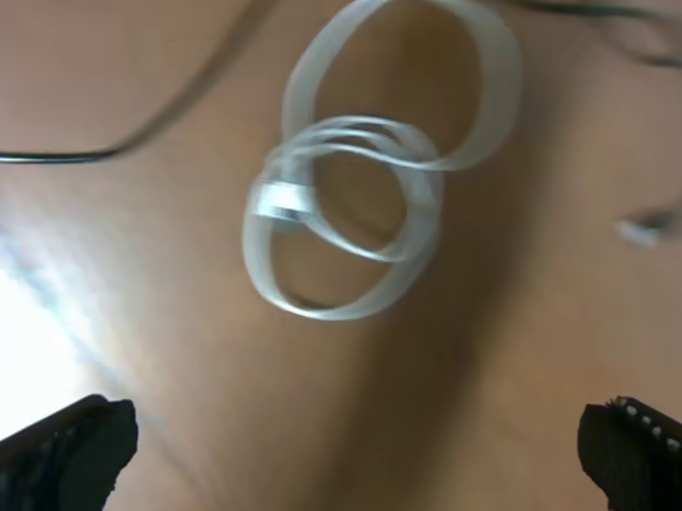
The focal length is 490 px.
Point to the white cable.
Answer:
(359, 206)

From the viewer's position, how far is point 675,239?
34.9 cm

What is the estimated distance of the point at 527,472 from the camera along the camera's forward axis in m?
0.336

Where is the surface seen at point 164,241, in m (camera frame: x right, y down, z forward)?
(-0.088, -0.007, 0.250)

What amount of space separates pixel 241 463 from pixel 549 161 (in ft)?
0.858

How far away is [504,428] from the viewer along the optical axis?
12.81 inches

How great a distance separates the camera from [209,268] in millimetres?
258

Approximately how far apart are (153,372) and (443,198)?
0.613ft

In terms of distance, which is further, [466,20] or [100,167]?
[466,20]

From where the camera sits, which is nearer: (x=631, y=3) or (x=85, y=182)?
(x=85, y=182)

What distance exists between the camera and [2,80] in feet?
0.729

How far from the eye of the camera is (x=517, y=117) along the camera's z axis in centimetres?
29.9

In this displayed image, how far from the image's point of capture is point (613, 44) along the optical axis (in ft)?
1.026

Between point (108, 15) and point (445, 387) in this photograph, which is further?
point (445, 387)

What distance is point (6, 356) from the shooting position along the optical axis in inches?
9.32

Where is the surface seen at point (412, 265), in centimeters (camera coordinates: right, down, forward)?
(4.2, 0.6, 29.0)

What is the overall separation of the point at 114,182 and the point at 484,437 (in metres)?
0.270

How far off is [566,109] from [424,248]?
132 millimetres
